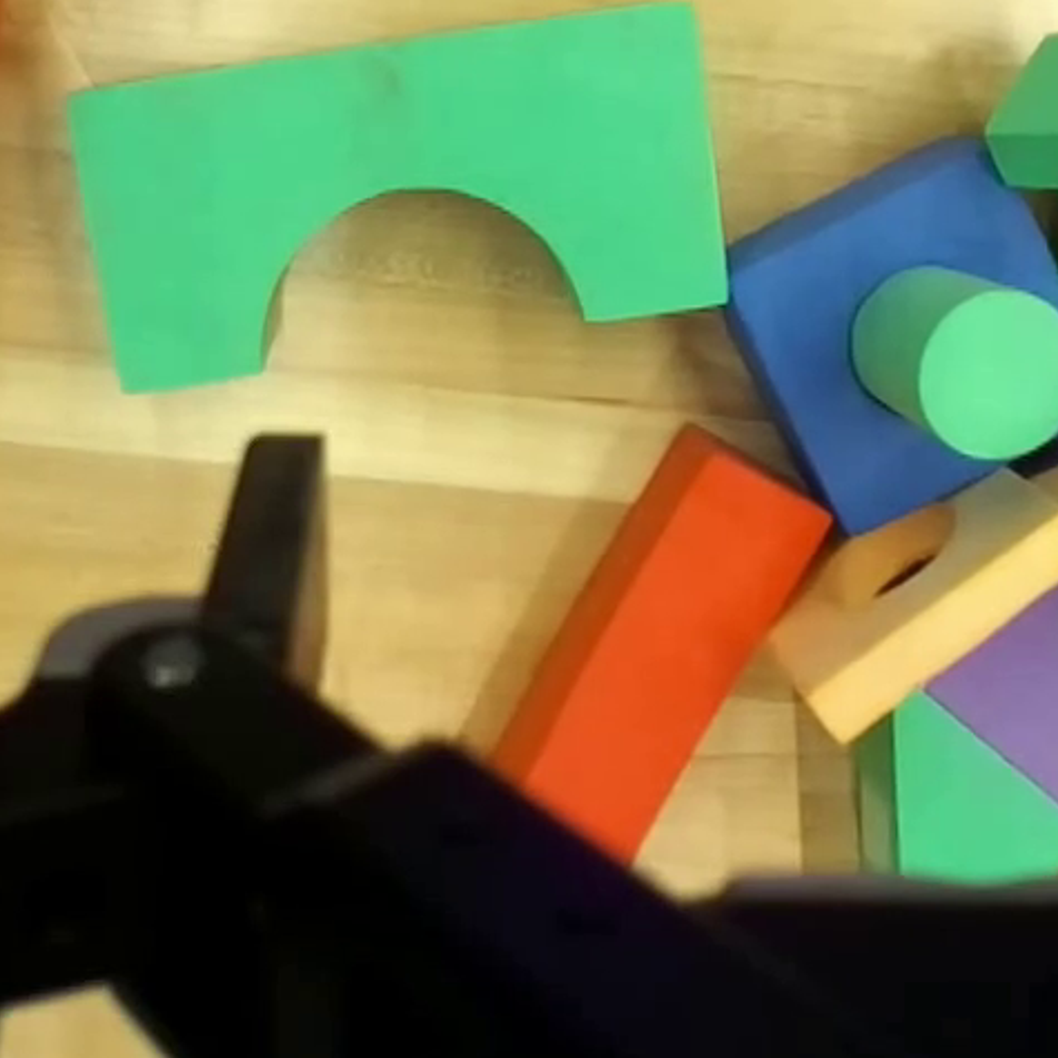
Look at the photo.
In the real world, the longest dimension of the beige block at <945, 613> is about 77 millimeters.
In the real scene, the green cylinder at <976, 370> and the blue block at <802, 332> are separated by 55 millimeters, point to point.
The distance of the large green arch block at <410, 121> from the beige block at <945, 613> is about 171 millimeters.
